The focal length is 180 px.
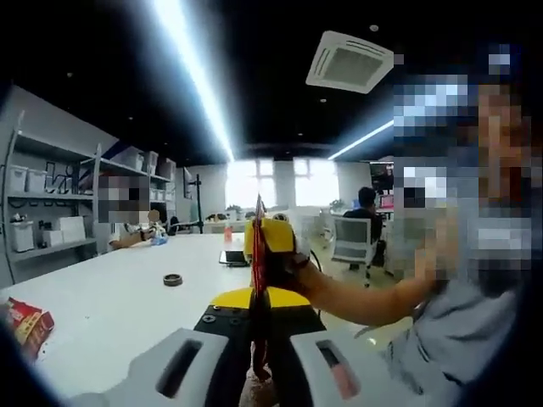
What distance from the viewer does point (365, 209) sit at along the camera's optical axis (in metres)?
1.806

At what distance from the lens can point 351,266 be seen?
99.29 inches

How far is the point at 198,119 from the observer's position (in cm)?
286.4

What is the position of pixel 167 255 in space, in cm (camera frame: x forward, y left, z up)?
(98.3, 62.4, -32.1)

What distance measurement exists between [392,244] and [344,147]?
3.364 metres

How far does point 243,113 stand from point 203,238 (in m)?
2.314

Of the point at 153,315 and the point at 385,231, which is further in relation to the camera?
the point at 385,231

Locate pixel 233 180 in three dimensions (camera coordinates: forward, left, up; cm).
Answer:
(534.2, 97.5, 75.1)

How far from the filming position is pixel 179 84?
1804 millimetres

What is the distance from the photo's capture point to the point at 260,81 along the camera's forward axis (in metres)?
2.036

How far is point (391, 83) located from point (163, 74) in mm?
3106

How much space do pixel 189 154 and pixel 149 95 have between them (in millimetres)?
2667

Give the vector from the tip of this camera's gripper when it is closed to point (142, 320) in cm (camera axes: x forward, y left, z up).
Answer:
(19.4, 32.6, -25.8)

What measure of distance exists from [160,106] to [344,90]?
2855mm

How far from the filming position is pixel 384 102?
217.0 cm

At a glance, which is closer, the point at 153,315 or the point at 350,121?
the point at 153,315

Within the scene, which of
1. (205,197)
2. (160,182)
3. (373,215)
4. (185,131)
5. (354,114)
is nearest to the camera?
(373,215)

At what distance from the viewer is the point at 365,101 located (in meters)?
2.280

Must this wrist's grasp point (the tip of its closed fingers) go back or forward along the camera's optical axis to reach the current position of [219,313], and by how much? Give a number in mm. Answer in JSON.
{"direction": "back", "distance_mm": 45}

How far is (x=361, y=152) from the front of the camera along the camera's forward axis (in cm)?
485.7

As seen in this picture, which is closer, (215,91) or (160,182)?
(215,91)

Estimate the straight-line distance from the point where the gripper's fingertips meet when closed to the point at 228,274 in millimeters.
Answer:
659

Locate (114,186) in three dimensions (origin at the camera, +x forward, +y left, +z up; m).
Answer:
(2.018, 2.347, 0.279)

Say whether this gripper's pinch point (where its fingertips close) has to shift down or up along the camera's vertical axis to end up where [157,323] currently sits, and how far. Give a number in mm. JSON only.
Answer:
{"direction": "down", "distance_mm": 254}

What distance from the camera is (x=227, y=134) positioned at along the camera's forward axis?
3.629 metres

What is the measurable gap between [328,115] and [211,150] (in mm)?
2968

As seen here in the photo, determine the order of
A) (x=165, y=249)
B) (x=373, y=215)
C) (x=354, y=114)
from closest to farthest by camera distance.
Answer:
(x=165, y=249), (x=373, y=215), (x=354, y=114)
